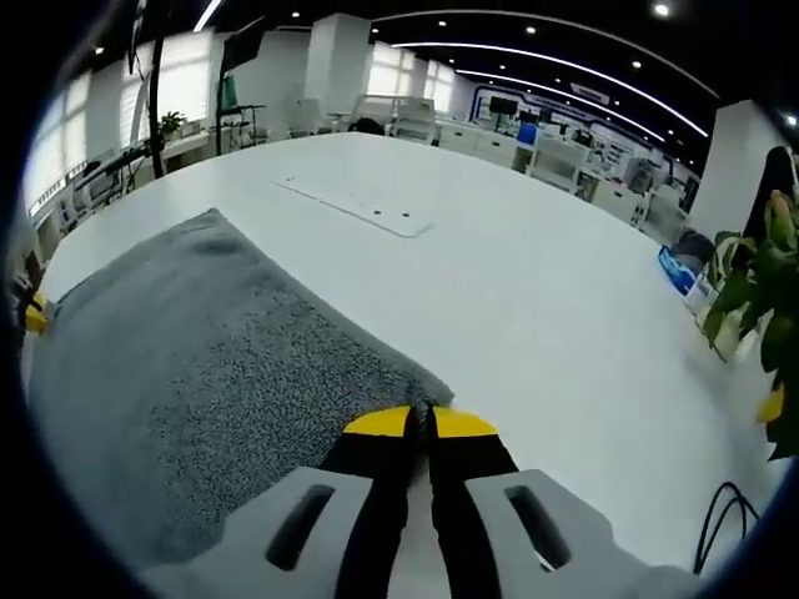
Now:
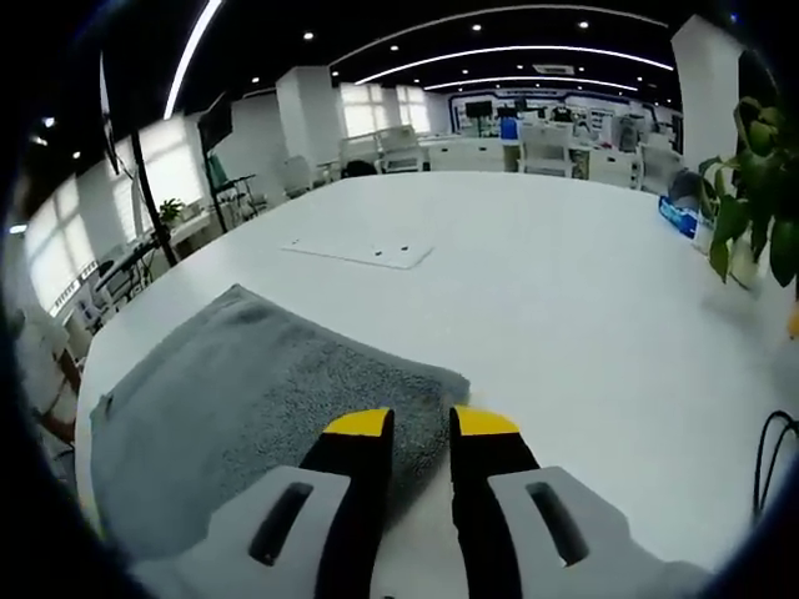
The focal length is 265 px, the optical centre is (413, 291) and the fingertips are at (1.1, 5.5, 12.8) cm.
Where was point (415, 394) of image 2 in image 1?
[392, 394]
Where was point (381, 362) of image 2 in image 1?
[357, 342]
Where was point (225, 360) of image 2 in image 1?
[183, 292]
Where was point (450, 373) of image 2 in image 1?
[432, 378]
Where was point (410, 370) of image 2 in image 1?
[390, 361]
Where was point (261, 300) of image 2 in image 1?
[235, 232]
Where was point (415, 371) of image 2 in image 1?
[396, 364]
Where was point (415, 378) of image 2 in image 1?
[395, 374]
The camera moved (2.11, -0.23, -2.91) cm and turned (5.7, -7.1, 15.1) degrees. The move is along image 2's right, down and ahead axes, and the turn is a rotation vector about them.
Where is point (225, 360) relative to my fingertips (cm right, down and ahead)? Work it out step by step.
In image 1: (183, 292)
Lens distortion: too large to triangulate
Depth by eye ≈ 20.4 cm
Right of the camera ≈ -18.4 cm
Down from the camera ≈ 6.7 cm
From the fingertips = (right, down, depth) − fingertips = (-18.4, 6.7, 20.4) − (1.1, 5.5, 12.8) = (-19.5, 1.2, 7.6) cm
Would the fingertips close on that exact spot? no
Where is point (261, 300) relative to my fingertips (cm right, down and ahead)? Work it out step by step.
In image 1: (235, 232)
Lens distortion: too large to triangulate
Depth by eye ≈ 28.7 cm
Right of the camera ≈ -18.7 cm
Down from the camera ≈ 1.1 cm
From the fingertips = (right, down, depth) − fingertips = (-18.7, 1.1, 28.7) − (1.1, 5.5, 12.8) = (-19.8, -4.4, 15.9) cm
Would the fingertips close on that exact spot? no
